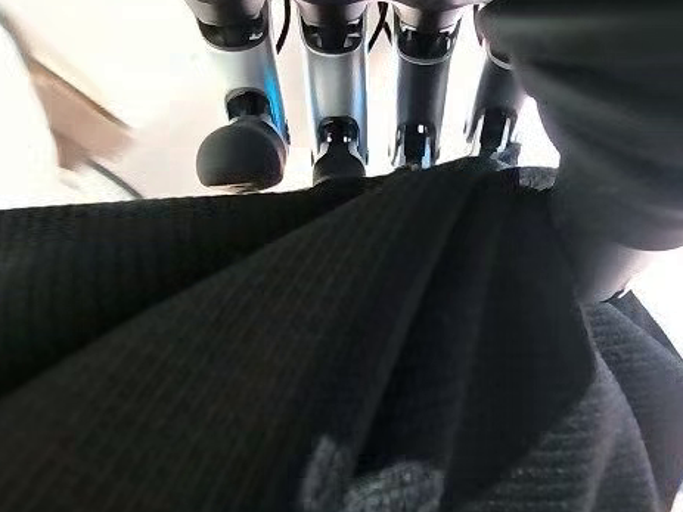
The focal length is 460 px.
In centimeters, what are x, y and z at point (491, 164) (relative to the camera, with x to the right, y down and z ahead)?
(2.7, -1.7, 8.1)

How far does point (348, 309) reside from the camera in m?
0.060

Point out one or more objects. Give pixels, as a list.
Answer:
- dark cloth (257,368)

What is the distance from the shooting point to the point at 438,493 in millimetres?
54

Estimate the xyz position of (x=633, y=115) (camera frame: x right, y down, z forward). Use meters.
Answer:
(0.036, -0.017, 0.055)

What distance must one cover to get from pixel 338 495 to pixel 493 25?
2.49 inches

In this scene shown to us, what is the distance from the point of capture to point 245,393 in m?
0.056

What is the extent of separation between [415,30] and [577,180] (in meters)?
0.073

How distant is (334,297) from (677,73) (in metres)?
0.048

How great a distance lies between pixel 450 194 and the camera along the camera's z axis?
0.236 feet

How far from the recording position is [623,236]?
70 millimetres

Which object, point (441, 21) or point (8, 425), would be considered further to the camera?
point (441, 21)

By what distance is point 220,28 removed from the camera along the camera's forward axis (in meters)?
0.114

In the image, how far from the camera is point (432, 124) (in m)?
0.148

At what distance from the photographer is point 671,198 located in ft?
0.201

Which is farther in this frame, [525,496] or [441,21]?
[441,21]

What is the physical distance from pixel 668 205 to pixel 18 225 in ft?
0.306
